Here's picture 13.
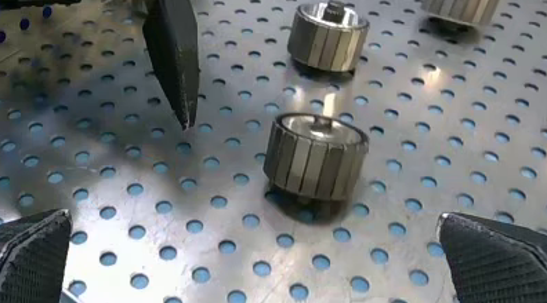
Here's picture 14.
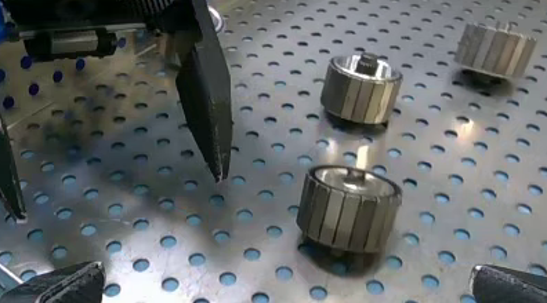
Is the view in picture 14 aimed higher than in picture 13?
yes

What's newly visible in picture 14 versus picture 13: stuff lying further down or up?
up

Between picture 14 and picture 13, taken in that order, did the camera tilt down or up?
down

